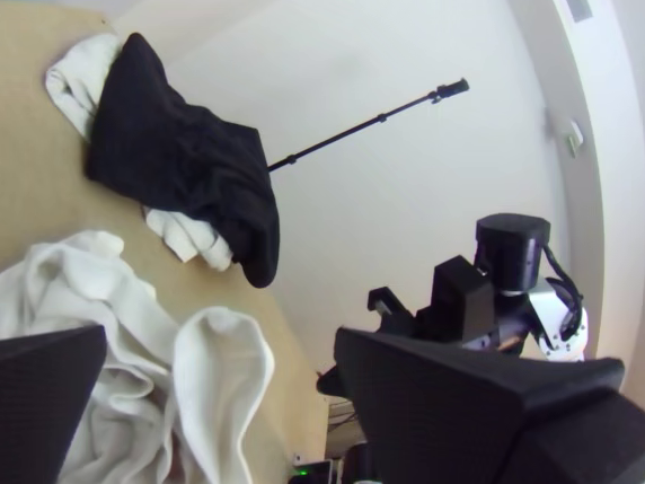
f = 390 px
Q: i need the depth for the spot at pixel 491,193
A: about 1.860 m
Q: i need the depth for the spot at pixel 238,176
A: about 0.418 m
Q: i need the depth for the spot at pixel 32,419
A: about 0.056 m
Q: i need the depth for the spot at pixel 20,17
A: about 0.249 m
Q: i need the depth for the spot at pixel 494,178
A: about 1.825 m
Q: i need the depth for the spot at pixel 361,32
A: about 1.500 m
